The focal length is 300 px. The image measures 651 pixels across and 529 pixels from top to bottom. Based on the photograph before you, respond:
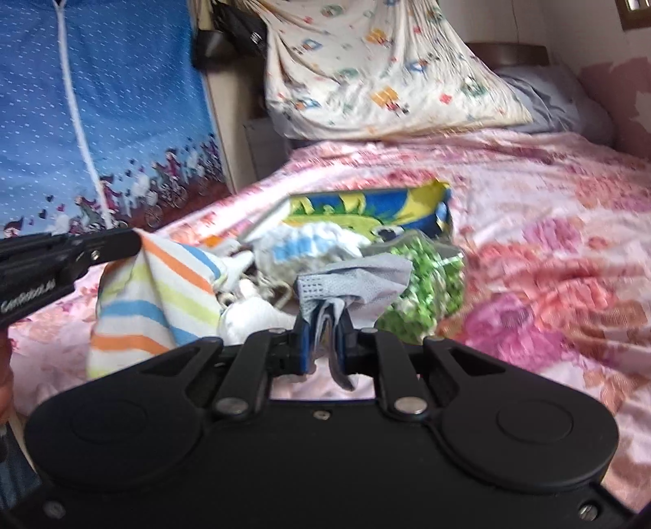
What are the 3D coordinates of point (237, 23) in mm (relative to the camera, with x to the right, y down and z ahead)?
(-471, -1154, 1208)

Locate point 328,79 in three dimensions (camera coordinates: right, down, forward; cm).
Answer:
(0.8, -80.8, 132.1)

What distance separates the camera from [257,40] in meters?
1.286

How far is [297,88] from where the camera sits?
129.8cm

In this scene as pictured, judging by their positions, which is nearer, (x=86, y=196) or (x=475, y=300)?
(x=475, y=300)

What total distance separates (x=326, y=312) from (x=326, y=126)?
1172 mm

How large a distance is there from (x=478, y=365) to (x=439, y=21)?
1698 mm

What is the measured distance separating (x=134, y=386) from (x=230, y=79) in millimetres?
1762

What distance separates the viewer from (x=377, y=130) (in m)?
1.130

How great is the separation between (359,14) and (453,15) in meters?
0.764

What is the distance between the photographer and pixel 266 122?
61.94 inches

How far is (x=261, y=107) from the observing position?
5.590 ft

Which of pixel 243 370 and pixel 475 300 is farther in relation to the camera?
pixel 475 300

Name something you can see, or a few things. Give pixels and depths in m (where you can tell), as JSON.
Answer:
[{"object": "blue wardrobe curtain", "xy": [102, 122], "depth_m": 0.793}, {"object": "grey face mask", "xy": [354, 281], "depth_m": 0.136}, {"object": "white-and-blue cloth", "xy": [309, 244], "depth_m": 0.324}, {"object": "pink floral bed cover", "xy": [549, 252], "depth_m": 0.353}, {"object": "striped cloth", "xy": [155, 301]}, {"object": "colourful flat box", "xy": [374, 208], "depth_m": 0.610}]

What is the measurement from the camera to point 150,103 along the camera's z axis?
3.252ft

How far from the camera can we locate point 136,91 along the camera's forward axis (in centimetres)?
91.0

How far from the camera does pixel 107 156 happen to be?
0.843m

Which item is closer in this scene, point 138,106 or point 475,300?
point 475,300
